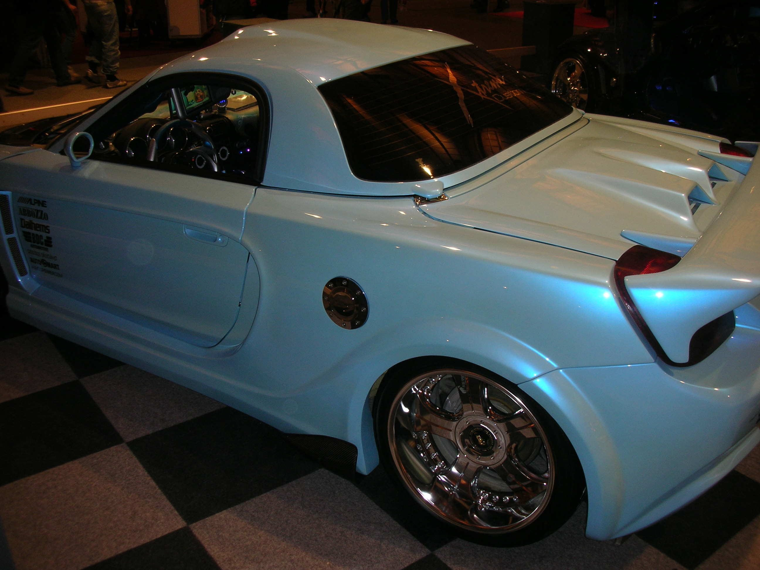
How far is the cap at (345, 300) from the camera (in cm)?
214.9
